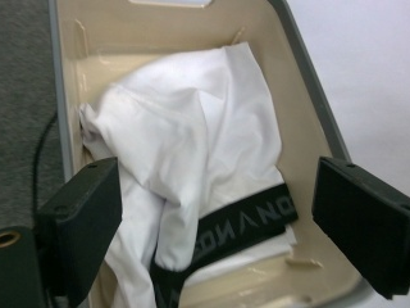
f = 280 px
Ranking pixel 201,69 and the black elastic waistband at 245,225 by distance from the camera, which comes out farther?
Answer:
Pixel 201,69.
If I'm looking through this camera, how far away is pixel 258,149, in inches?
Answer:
10.9 in.
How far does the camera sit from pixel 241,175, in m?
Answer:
0.265 m.
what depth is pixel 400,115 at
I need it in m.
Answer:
0.386 m.
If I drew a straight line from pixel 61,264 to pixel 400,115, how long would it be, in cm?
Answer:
44.8 cm.
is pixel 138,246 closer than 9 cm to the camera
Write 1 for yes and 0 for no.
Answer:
0
